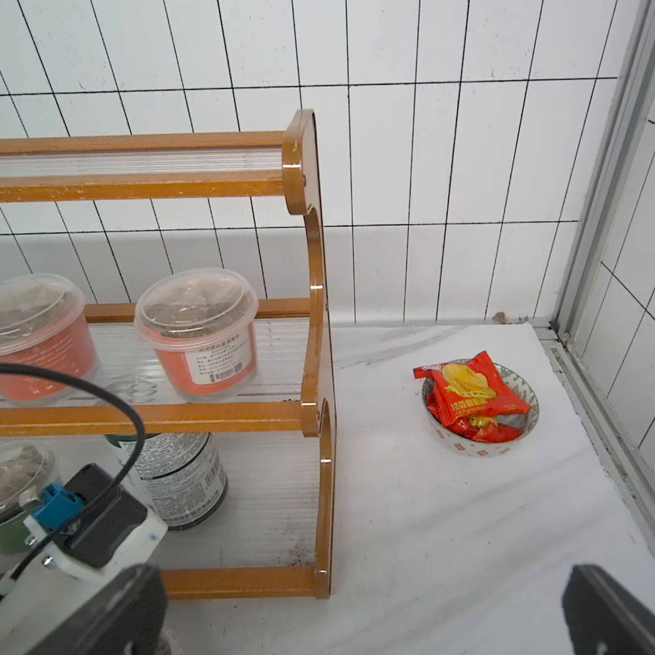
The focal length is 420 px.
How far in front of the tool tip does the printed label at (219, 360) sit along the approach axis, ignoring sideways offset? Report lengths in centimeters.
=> 18.3 centimeters
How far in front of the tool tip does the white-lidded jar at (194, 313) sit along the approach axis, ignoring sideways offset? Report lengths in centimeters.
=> 19.0 centimeters
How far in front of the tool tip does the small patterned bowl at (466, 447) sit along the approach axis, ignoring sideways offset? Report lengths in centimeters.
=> 26.6 centimeters
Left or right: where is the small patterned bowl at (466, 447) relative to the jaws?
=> Right
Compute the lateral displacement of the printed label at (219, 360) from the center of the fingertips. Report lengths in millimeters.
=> 99 millimeters to the left
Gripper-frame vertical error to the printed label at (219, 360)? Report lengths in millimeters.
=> 45 millimeters down
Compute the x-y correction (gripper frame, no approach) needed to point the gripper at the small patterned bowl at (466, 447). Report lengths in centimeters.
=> 9.6 centimeters to the right / 17.8 centimeters down
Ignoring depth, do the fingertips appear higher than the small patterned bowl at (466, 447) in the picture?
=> No
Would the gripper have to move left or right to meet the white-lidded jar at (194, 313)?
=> Left
